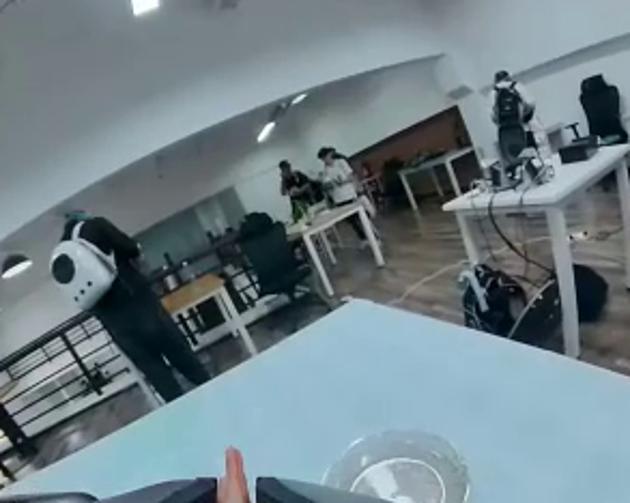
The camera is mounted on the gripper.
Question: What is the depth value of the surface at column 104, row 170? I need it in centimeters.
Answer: 272.5 cm.

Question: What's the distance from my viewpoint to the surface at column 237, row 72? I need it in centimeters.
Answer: 322.1 cm.

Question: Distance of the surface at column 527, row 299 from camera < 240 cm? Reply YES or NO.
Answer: YES.

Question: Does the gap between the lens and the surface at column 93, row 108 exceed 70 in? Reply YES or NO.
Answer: YES.

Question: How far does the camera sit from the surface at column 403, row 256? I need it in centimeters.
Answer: 352.3 cm.

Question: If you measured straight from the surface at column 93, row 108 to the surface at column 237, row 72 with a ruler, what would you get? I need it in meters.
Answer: 1.481 m.

